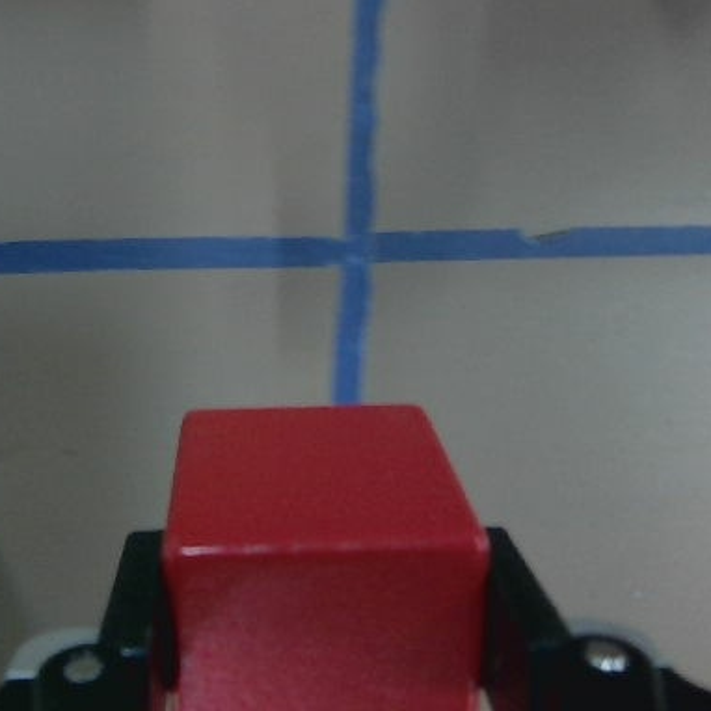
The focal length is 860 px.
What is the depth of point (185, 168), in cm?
26.1
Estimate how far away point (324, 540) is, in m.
0.129
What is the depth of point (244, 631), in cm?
13.1
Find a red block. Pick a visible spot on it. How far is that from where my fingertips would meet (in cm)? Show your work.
Where the fingertips would meet: pixel (313, 577), depth ≈ 16.0 cm
Red block: pixel (326, 557), depth ≈ 12.8 cm
Ahead = object depth - fingertip depth = 12.8 - 16.0 = -3.2 cm
Right of the fingertips ≈ -0.1 cm
Down from the fingertips ≈ -1.4 cm
Straight-line distance = √(ahead² + right² + down²) = √((-3.2)² + (-0.1)² + (-1.4)²) = 3.5 cm
